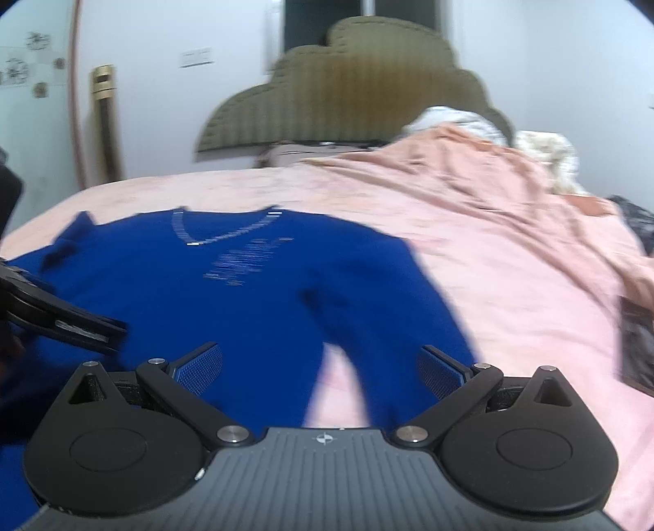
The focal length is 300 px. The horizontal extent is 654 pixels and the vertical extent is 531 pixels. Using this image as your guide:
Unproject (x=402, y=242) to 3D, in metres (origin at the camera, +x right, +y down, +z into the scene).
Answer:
(0.091, -0.028, 0.358)

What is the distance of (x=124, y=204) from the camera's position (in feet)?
1.883

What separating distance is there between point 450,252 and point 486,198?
0.235 meters

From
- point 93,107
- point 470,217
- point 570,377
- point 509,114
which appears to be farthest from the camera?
point 509,114

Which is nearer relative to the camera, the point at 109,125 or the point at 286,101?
the point at 109,125

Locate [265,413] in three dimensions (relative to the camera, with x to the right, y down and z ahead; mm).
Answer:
(-39, 94, 176)

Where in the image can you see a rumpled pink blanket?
(491, 213)

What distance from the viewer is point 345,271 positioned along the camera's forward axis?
11.08 inches

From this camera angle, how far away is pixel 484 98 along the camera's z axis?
1.635 meters

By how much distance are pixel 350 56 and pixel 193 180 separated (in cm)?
121.2

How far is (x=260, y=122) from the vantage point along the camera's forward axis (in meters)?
1.445

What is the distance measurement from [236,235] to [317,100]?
1.336 meters

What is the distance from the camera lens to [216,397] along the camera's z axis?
0.599 ft

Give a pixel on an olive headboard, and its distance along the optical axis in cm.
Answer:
(356, 106), 151.6 cm

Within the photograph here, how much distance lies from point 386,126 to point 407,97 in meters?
0.230

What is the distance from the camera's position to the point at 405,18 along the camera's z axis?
134.7 centimetres

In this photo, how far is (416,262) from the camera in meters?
0.334

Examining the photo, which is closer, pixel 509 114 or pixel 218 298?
pixel 218 298

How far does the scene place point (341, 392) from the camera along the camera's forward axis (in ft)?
0.639
